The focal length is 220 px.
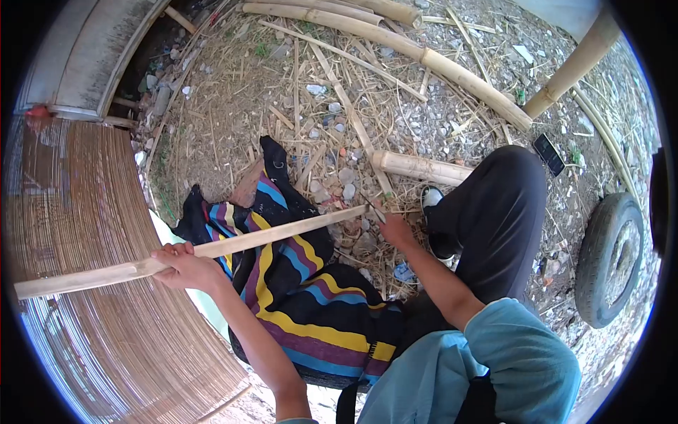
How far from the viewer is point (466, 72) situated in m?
0.548

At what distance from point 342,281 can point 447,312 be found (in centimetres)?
36.2

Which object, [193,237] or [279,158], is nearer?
[279,158]

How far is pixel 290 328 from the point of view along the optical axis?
378 millimetres

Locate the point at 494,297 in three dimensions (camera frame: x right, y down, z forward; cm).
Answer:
(26.6, 15.6, 26.2)

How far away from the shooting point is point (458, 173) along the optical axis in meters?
0.577

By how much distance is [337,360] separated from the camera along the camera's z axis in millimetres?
347

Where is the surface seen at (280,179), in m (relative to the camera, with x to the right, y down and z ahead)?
(-0.197, -0.085, 0.771)

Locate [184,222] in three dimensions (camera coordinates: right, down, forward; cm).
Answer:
(-78.7, 10.0, 93.5)

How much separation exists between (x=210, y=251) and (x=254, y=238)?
0.295 feet

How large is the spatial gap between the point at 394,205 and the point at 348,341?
0.474 m

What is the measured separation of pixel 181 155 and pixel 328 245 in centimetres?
101.9

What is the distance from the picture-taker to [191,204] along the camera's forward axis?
965 mm

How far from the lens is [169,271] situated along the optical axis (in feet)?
0.788

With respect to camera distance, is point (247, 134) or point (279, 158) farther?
point (247, 134)

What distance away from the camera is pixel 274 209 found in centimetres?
77.8

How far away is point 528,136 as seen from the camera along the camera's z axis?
0.550 m

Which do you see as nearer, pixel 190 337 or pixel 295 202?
pixel 295 202

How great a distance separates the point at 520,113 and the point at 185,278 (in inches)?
39.00

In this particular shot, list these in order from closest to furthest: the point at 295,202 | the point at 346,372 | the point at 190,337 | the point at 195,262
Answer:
the point at 195,262, the point at 346,372, the point at 295,202, the point at 190,337

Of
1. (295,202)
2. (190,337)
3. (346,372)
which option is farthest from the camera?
(190,337)

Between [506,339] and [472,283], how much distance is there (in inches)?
6.35

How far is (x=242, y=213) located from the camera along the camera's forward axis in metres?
0.860
